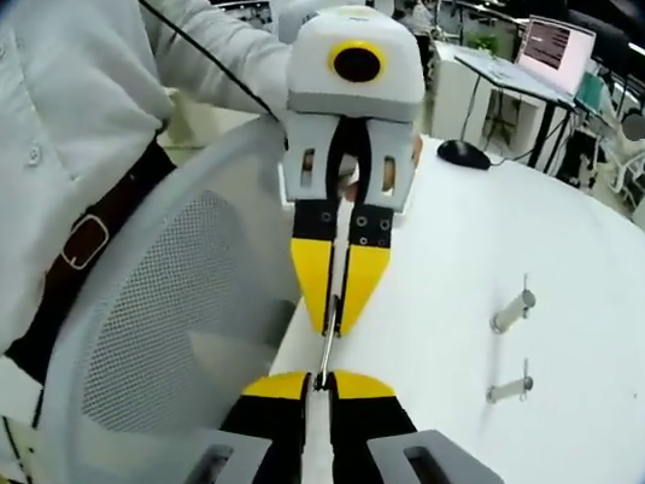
(1) Give the depth of the point at <341, 217> relative to the camera. (Unit: cm)
Solution: 34.5cm
(2) Looking at this photo, what's the depth of the point at <216, 197>, in cm?
Solution: 22.7cm
(3) For the log: distance between the point at <216, 197> and the point at <403, 145>, in cm?
Solution: 17.4cm
(4) I need to know which is nearer the camera, the point at <523, 328> or the point at <403, 145>.
Solution: the point at <403, 145>
